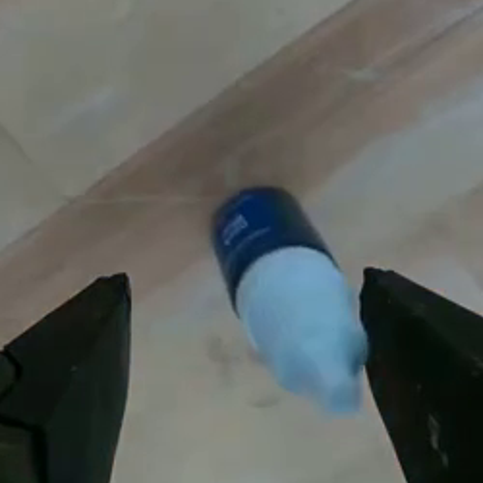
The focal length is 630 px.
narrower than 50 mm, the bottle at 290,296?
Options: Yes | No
Yes
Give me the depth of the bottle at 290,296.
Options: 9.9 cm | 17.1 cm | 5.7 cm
9.9 cm
